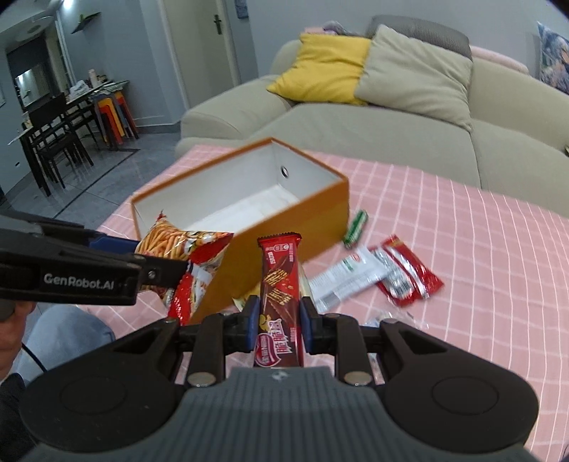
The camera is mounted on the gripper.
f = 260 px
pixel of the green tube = x=355, y=227
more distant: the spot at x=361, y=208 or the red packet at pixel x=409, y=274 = spot at x=361, y=208
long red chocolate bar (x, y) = x=279, y=284
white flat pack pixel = x=347, y=277
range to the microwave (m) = not in the image
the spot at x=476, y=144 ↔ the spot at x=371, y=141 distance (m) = 0.374
